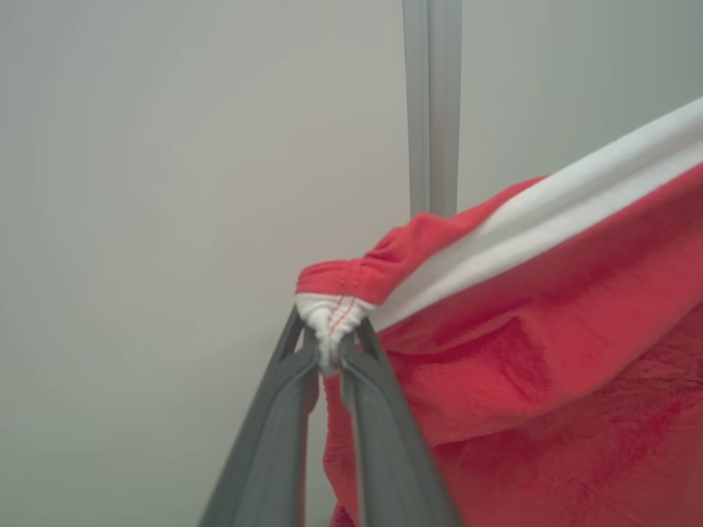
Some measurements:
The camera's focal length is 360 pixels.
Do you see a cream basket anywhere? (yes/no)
No.
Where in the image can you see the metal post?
(430,110)
